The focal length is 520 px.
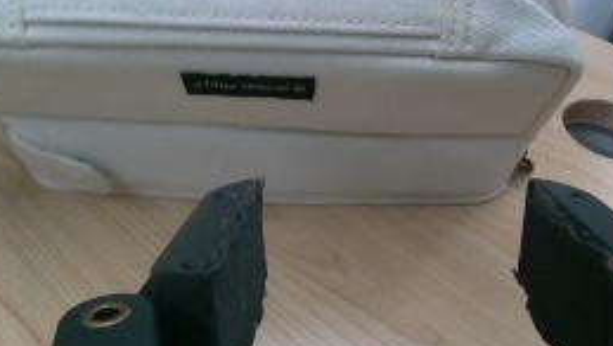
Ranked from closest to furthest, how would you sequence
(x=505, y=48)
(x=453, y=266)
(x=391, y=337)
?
(x=505, y=48) < (x=391, y=337) < (x=453, y=266)

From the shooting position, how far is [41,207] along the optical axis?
0.226 meters

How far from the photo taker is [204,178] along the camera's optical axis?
0.217m

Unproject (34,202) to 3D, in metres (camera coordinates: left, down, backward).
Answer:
(0.115, 0.013, -0.229)

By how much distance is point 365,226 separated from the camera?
217 mm

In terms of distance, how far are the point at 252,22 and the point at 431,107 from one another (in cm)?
6.7

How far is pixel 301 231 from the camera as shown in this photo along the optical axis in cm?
21.6

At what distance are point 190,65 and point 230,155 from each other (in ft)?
0.151

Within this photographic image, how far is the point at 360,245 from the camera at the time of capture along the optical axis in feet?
0.690

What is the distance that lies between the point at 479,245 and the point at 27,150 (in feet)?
0.607

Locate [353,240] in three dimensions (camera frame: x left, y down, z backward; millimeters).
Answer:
(-20, 28, -212)

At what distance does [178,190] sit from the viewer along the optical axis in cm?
22.5

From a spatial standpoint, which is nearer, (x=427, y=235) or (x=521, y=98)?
(x=521, y=98)

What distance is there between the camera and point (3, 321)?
0.190 meters

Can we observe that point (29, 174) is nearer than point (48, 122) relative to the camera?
No

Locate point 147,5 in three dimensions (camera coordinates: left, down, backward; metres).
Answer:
(0.048, -0.051, -0.162)

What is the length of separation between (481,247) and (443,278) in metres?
0.024

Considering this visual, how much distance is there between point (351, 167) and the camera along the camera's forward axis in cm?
20.7

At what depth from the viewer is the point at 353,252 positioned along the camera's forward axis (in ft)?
0.682

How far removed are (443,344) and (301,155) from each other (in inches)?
3.49

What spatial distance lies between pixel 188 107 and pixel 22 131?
69mm

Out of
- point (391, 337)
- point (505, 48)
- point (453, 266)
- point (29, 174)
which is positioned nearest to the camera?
point (505, 48)

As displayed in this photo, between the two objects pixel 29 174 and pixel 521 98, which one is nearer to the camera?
pixel 521 98
